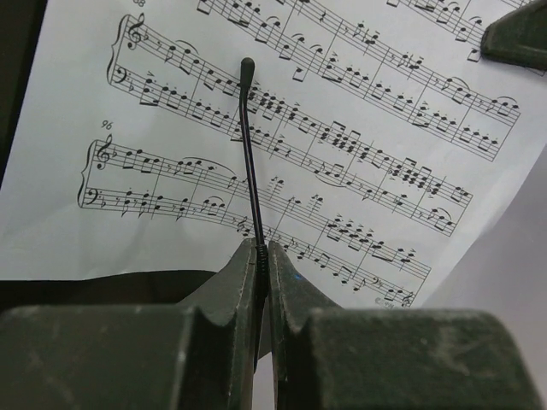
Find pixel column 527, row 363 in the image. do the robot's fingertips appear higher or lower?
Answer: higher
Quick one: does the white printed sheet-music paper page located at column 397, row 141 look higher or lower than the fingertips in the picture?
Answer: higher
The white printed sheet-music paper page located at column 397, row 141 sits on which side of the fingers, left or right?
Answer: right
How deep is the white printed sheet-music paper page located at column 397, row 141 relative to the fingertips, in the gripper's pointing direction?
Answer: 5.1 centimetres
